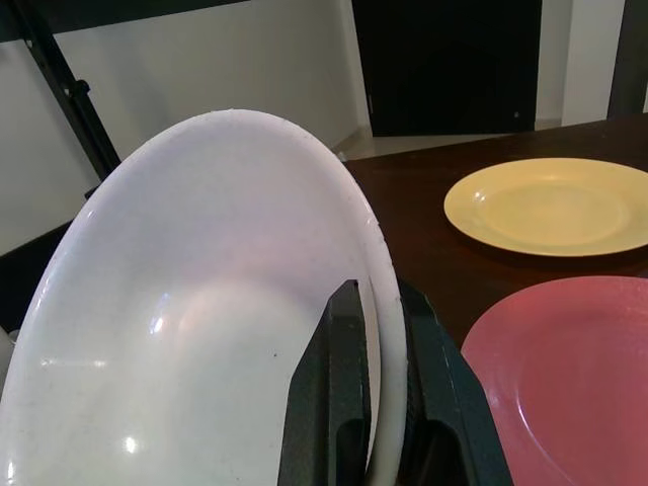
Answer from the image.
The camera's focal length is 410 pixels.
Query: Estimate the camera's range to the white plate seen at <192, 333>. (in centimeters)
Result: The white plate seen at <192, 333> sits about 14.9 cm away.
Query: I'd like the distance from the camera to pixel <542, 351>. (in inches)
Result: The camera is 10.0 in from pixel <542, 351>.
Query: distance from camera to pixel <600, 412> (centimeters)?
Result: Depth: 21.8 cm.
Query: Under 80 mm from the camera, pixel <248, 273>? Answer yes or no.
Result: no
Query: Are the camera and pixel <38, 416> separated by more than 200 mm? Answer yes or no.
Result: no
